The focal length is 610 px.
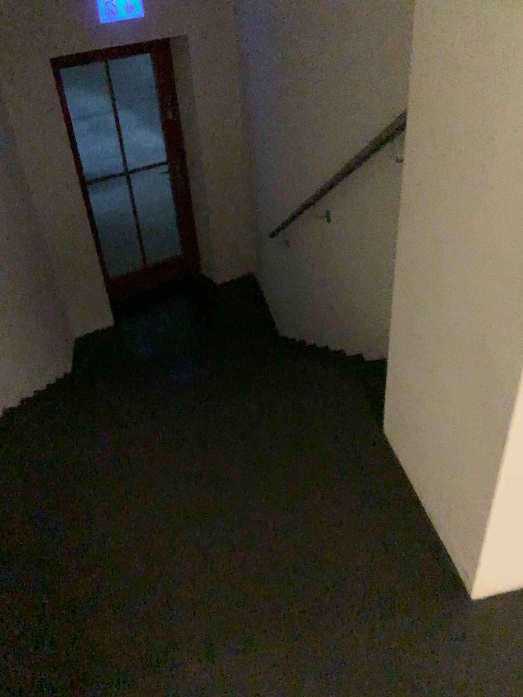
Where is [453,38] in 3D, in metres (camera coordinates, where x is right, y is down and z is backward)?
(0.34, -0.55, -1.08)

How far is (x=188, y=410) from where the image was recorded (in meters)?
2.06

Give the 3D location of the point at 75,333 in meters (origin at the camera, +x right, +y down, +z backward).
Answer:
(-1.47, -0.12, -4.87)

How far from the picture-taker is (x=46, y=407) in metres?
2.55

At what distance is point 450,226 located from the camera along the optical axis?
47.5 inches

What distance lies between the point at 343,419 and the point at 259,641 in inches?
30.1

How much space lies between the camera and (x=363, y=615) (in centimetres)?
143

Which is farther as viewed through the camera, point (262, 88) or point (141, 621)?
point (262, 88)

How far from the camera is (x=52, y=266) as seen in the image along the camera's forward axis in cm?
458

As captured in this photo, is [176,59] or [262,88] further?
[176,59]

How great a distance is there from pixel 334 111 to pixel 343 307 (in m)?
0.91

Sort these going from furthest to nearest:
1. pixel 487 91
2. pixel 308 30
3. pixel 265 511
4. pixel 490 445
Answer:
pixel 308 30
pixel 265 511
pixel 490 445
pixel 487 91

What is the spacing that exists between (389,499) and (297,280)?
7.34 feet

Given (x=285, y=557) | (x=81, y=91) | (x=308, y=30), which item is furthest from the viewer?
(x=81, y=91)

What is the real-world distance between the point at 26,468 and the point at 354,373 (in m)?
1.28

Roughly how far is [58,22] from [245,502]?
11.8ft

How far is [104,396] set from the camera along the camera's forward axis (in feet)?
8.37

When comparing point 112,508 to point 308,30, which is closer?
point 112,508

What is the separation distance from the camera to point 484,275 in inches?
43.6

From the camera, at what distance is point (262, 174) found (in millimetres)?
4199

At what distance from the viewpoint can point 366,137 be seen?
2246mm

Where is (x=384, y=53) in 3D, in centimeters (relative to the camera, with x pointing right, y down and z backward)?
(39, -95, -196)

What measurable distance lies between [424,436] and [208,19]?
13.1 feet
